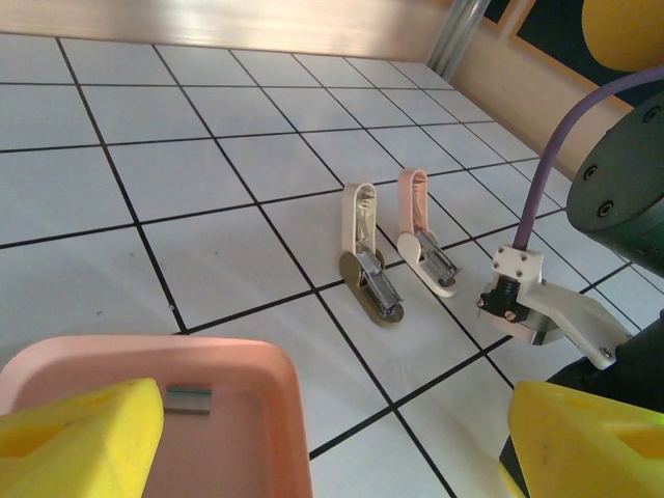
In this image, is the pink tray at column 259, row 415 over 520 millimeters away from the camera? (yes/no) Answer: no
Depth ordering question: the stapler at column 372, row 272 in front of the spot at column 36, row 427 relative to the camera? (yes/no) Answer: no
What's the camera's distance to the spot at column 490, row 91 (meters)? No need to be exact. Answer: ~0.75 meters
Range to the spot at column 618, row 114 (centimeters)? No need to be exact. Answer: ~60 centimeters
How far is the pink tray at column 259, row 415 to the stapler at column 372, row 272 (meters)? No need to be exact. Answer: ~0.13 meters
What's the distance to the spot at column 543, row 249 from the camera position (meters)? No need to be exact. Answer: ~0.45 meters
